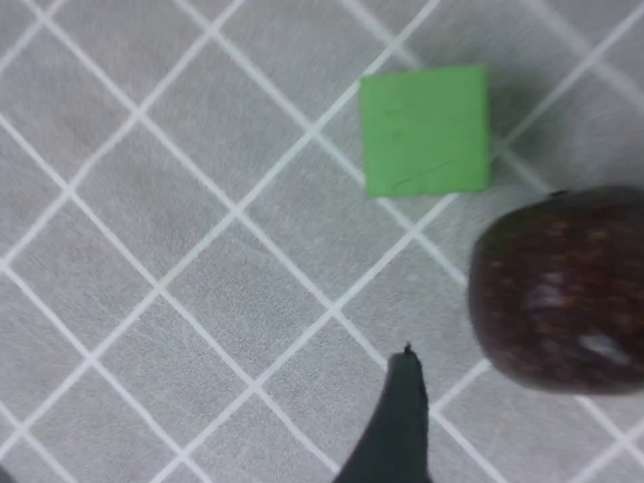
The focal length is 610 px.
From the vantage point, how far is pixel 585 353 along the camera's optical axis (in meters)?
0.140

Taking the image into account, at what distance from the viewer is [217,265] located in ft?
0.707

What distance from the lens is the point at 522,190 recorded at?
0.640 ft

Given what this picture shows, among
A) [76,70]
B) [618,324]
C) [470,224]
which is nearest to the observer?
[618,324]

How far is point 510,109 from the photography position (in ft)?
0.638

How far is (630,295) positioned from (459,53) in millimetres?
98

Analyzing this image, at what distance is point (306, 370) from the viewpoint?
0.212 m

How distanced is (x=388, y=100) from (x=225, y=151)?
6.8cm

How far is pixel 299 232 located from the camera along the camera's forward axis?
20.9cm

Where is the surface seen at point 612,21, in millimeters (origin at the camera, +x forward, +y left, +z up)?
(187, -90, 69)

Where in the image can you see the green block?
(425, 131)

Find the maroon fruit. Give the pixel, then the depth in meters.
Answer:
(595, 292), 0.137 meters

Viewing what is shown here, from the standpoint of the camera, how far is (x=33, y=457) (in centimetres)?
23.4

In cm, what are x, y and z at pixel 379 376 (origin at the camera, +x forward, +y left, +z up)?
(20.7, -2.0, -4.6)

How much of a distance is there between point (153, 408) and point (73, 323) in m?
0.043

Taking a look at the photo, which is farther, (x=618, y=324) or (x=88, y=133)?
(x=88, y=133)

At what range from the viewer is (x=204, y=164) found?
21.4 centimetres

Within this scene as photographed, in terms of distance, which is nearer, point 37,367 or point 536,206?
point 536,206

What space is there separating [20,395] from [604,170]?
0.221 meters
